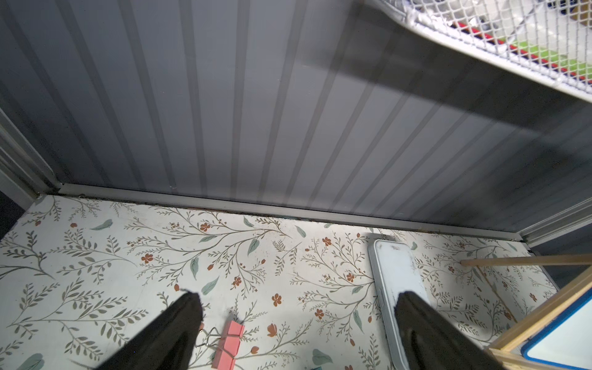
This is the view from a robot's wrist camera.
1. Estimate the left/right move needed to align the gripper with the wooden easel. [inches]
Right 11.7 inches.
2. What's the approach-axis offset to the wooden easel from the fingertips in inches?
Roughly 4.0 inches.
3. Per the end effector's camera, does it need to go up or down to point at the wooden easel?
Down.
